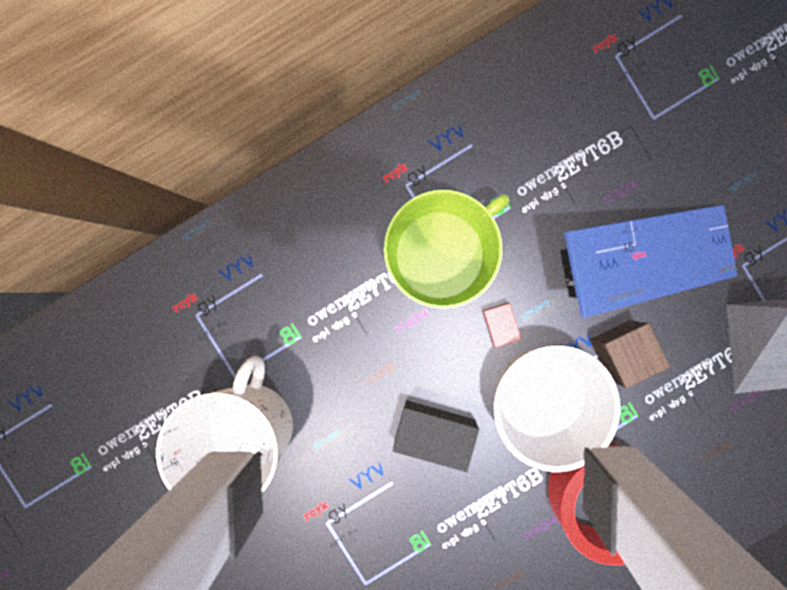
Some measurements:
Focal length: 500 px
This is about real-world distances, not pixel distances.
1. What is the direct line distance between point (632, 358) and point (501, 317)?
12.4cm
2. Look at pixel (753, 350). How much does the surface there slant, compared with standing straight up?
1°
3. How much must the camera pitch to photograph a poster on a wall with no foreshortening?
87°
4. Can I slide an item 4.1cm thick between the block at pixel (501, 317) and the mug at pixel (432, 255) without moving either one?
No
